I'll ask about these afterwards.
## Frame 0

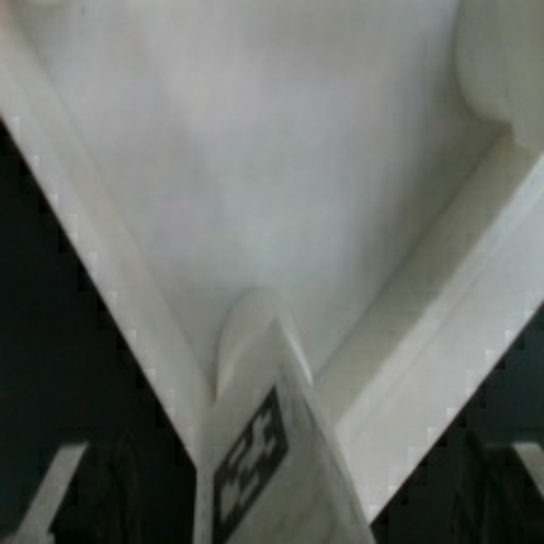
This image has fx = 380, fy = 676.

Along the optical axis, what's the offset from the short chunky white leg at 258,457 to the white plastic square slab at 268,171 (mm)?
59 millimeters.
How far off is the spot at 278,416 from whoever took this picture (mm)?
88 millimeters.
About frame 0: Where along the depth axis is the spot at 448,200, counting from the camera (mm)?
154 millimeters.
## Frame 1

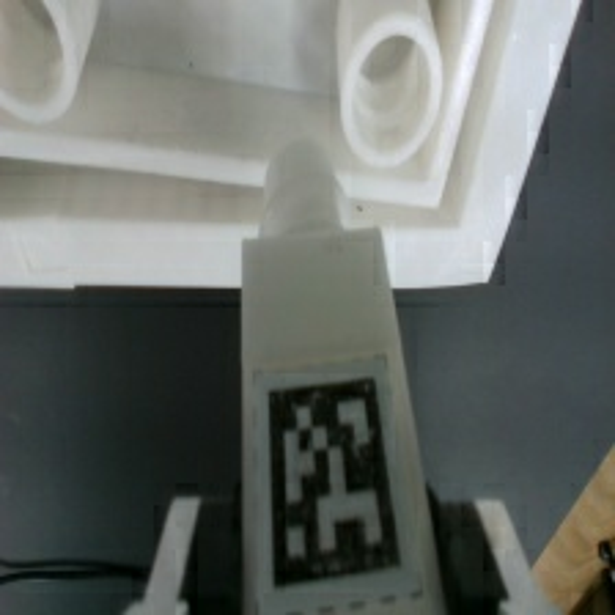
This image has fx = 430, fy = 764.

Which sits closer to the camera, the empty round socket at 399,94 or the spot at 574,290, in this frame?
The empty round socket at 399,94.
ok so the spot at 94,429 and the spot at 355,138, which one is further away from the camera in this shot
The spot at 94,429.
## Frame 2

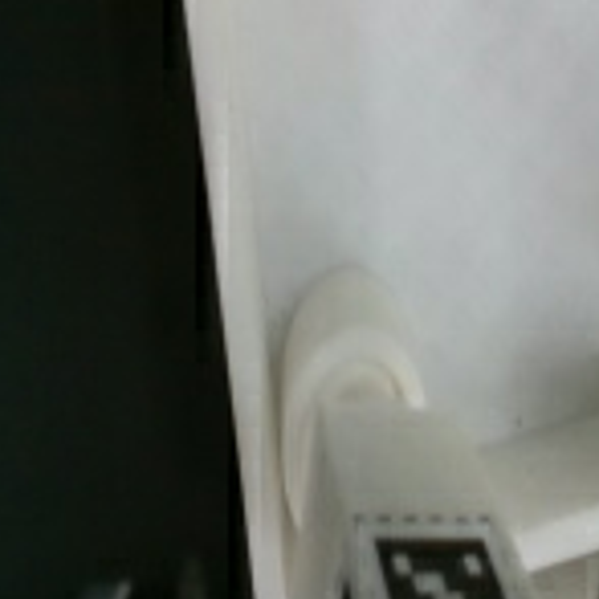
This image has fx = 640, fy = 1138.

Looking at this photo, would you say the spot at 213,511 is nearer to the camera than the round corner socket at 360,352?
No.
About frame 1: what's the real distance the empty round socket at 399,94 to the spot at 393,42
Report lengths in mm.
11 millimeters.
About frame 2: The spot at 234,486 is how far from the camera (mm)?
174 millimeters.
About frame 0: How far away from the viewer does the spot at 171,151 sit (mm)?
138 millimeters.
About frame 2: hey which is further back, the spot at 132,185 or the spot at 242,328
The spot at 132,185.
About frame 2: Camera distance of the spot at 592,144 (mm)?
159 millimeters.
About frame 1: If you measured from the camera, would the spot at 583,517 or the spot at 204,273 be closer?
The spot at 204,273.
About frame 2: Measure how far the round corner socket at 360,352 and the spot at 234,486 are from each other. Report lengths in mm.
47 millimeters.
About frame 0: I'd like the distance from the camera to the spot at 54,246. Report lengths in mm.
139 millimeters.
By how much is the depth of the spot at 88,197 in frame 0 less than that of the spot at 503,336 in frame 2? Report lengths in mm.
46 millimeters.
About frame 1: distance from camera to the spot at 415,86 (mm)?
152 millimeters.
